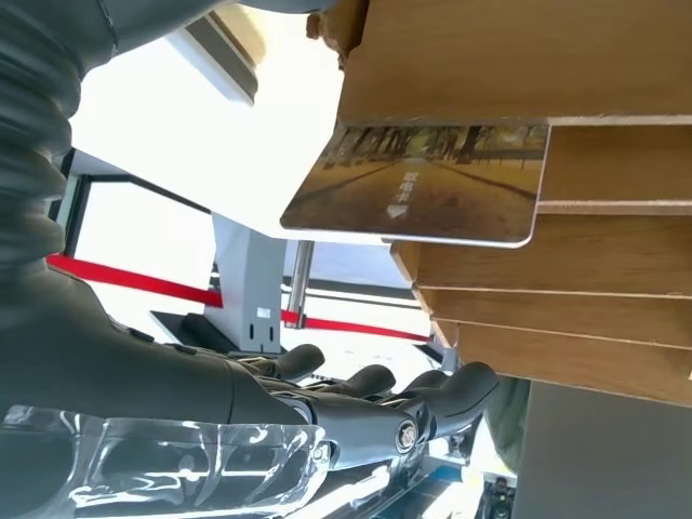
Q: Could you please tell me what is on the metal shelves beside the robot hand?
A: The shelf-like boards are actually brown and look like wood, not metal, and a card with a printed picture is by them.
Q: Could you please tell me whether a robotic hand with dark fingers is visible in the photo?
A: Yes, a robotic hand with dark fingers is visible.
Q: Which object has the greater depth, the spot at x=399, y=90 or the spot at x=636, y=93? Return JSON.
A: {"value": "spot at x=399, y=90"}
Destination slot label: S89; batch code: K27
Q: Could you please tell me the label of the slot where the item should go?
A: Slot S89
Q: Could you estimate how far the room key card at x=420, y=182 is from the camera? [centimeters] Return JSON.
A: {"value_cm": 9.9}
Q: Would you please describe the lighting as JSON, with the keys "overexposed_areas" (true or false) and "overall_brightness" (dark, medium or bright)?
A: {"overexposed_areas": true, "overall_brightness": "bright"}
